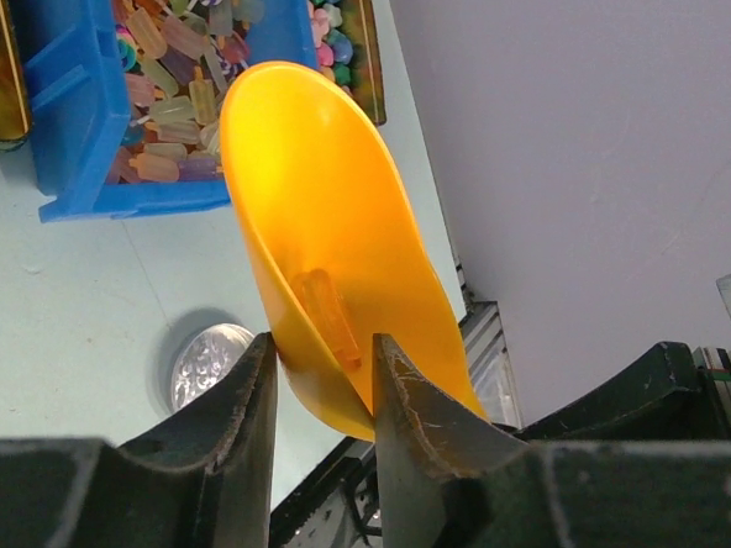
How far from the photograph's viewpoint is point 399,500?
0.081 m

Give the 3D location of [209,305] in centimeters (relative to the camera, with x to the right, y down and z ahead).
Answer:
(-11.8, 2.4, 39.3)

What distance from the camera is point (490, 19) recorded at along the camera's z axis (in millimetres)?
667

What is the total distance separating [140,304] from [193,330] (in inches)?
1.80

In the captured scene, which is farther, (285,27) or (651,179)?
(651,179)

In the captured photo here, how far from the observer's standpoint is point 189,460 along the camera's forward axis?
6.3 cm

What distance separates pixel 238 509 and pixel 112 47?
9.03 inches

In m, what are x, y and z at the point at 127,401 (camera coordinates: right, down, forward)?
(-0.155, 0.083, 0.334)

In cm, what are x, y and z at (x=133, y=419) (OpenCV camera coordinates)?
(-15.2, 9.5, 33.6)

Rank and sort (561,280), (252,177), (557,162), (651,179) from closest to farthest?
(252,177), (651,179), (557,162), (561,280)

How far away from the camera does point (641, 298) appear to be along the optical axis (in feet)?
2.286

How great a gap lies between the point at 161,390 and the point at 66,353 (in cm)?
7.0

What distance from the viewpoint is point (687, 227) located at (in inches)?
25.16

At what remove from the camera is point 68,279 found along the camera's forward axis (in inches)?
12.23

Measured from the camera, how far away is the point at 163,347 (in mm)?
359

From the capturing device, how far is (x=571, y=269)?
0.732 m

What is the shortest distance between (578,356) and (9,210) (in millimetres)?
717

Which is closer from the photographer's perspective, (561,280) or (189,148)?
(189,148)

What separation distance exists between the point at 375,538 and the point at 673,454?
545mm

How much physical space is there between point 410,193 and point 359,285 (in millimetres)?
487

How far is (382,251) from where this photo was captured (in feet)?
0.551

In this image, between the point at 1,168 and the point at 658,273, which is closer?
the point at 1,168

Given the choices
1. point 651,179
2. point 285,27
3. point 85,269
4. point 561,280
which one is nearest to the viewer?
point 85,269
